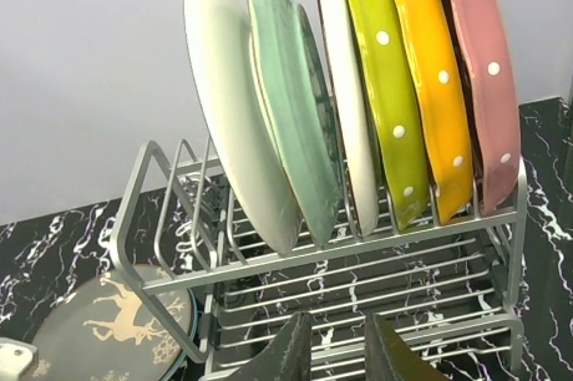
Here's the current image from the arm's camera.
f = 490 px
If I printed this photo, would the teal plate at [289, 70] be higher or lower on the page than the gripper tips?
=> Higher
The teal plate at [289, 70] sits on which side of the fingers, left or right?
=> Left
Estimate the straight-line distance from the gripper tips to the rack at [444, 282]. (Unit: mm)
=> 434 mm
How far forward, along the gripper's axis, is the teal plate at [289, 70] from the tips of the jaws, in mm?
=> 176 mm
